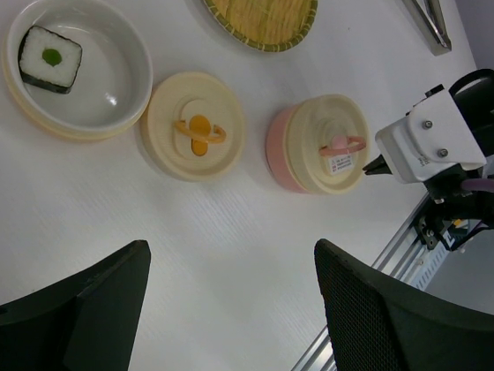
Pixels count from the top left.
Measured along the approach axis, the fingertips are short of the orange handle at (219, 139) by 19.6 cm.
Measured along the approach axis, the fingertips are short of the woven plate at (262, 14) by 35.8 cm.
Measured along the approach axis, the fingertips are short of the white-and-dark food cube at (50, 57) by 18.6 cm.
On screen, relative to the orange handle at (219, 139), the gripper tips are lower.
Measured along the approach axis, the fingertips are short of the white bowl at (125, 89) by 20.9 cm.
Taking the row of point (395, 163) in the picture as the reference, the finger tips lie below it.
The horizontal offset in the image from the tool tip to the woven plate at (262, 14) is 3.8 cm right.
